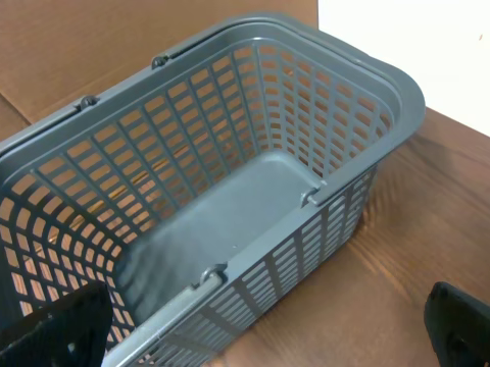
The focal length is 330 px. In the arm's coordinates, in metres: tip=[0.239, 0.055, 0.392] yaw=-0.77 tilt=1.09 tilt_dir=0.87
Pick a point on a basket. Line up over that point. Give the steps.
Basket: pixel (365, 70)
Spot straight below the gripper: below the image
Offset right in the image ≈ 0.089 m
Offset up in the image ≈ 0.277 m
Image right, in the arm's axes = (cos(yaw), sin(yaw)) = (cos(-0.77), sin(-0.77)) = (0.718, -0.696)
Image up, in the arm's axes = (-sin(yaw), cos(yaw)) = (0.696, 0.718)
Move = offset right × image right + offset up × image up = 0.089 × (0.718, -0.696) + 0.277 × (0.696, 0.718) = (0.257, 0.137) m
New position = tip + move = (0.239, 0.055) + (0.257, 0.137) = (0.496, 0.192) m
Distance to move = √(0.257² + 0.137²) = 0.291 m
Lined up already (within 0.02 m)? 0.291 ≥ 0.02, so no
